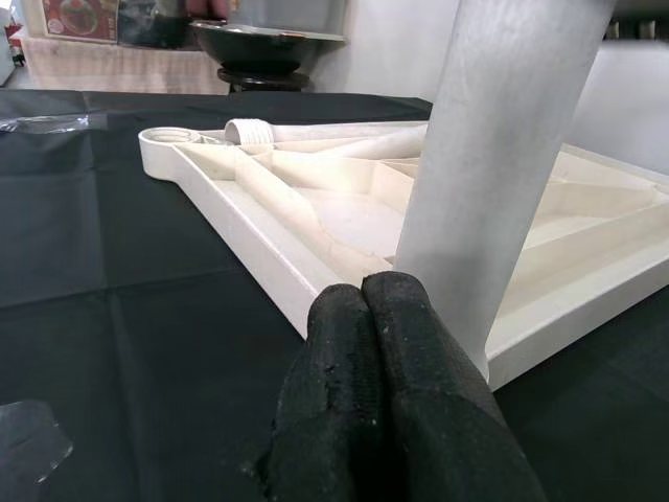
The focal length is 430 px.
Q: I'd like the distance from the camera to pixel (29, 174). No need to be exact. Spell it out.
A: Fourteen inches
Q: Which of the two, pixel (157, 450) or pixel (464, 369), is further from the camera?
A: Pixel (157, 450)
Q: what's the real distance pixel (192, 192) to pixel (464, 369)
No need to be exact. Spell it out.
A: Twelve inches
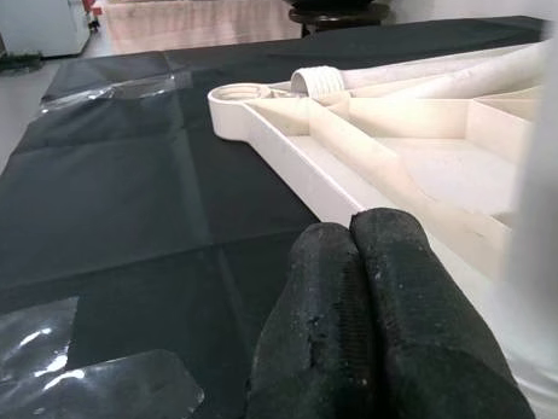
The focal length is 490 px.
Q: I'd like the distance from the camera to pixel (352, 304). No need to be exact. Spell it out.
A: Three inches
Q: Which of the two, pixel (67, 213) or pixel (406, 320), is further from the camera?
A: Pixel (67, 213)
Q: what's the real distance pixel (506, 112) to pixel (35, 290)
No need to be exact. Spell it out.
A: Fourteen inches
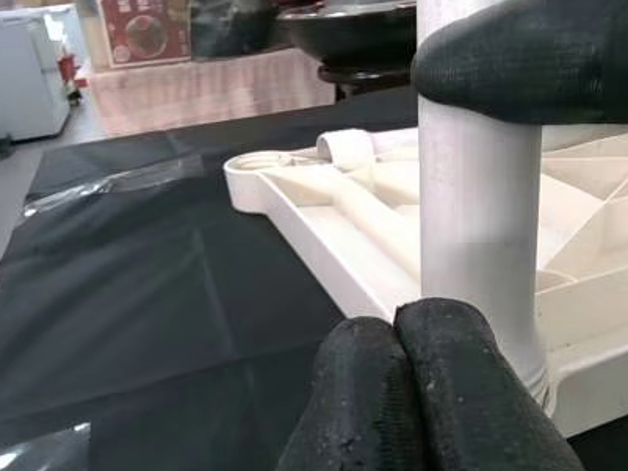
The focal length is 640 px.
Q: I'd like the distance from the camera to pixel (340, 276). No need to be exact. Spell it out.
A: Twelve inches
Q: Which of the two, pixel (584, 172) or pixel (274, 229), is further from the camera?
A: Pixel (274, 229)
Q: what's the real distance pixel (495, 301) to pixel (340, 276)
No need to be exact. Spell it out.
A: Five inches
